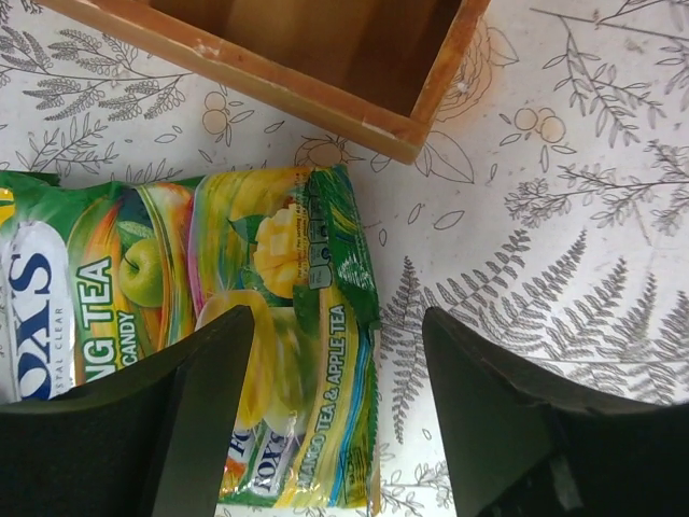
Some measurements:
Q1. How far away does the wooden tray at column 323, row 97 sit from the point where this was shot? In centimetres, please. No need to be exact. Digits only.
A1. 11

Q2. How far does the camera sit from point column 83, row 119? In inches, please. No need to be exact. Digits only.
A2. 7

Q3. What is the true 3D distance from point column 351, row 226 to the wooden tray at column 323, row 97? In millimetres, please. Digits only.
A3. 48

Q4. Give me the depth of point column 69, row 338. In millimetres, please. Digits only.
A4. 148

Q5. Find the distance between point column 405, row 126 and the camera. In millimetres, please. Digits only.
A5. 113

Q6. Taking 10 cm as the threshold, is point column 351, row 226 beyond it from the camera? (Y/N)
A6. Y

